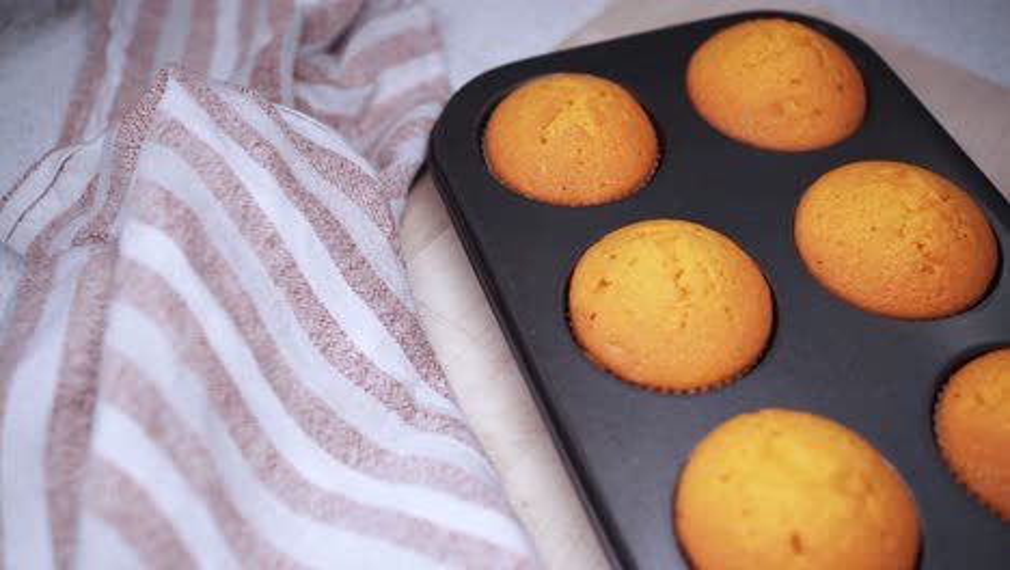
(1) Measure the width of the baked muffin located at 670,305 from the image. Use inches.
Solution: 2.7 inches
